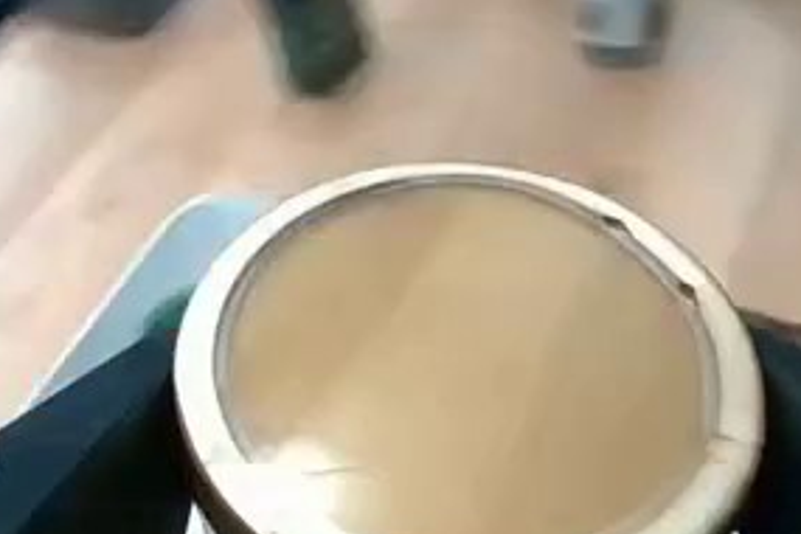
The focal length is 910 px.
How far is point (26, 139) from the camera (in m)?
0.593
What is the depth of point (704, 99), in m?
0.517
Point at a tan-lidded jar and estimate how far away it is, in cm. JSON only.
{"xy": [473, 406], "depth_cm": 9.1}
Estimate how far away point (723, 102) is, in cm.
51.3
